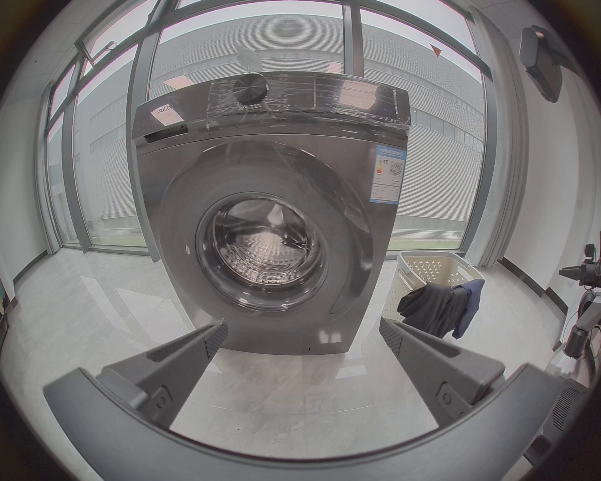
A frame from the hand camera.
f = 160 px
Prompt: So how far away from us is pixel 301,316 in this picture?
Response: 17.2 inches

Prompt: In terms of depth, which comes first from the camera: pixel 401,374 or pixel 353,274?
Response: pixel 353,274

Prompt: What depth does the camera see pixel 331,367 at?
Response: 20.6 inches

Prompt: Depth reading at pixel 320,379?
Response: 18.9 inches

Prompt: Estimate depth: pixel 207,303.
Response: 15.4 inches

